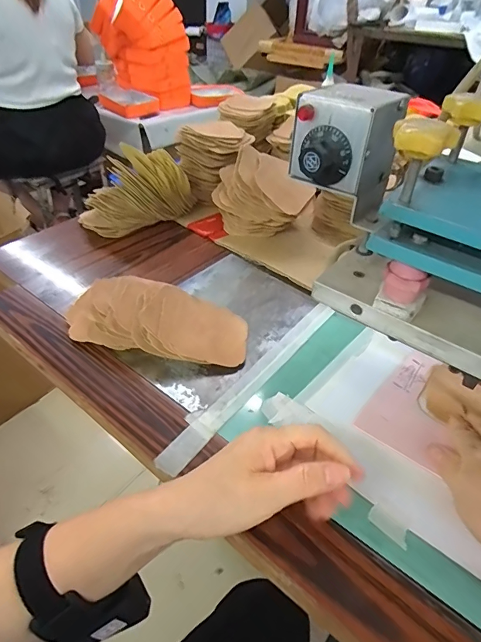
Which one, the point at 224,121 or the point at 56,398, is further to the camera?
the point at 56,398

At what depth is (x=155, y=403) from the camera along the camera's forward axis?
39.6 centimetres

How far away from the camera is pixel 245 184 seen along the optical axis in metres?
0.56

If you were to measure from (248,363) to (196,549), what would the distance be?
0.76 meters

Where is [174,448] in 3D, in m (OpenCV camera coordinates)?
(-0.057, 0.110, 0.360)

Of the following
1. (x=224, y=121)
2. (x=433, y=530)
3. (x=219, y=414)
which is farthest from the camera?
(x=224, y=121)

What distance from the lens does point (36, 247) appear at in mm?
591

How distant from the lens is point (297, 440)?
29.8cm

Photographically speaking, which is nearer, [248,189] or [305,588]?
[305,588]

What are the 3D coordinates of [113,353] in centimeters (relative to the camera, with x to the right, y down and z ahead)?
(-13.5, 3.5, 44.3)

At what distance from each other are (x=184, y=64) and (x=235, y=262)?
1.68m

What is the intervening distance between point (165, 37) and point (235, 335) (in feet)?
6.06

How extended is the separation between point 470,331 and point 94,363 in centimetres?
34.7

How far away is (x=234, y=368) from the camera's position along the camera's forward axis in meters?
0.43

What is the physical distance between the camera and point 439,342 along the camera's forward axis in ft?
1.05

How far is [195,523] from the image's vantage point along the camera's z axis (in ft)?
0.90

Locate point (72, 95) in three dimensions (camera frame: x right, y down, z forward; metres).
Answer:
(-0.554, -0.742, 1.360)

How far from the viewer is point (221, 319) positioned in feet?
1.55

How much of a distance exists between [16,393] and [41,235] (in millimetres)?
784

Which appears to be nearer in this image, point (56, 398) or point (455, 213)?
point (455, 213)

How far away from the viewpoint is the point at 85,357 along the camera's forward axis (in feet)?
1.43

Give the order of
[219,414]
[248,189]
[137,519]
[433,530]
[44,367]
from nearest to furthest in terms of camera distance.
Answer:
[137,519] < [433,530] < [219,414] < [44,367] < [248,189]

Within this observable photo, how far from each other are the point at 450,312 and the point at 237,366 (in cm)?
20.4
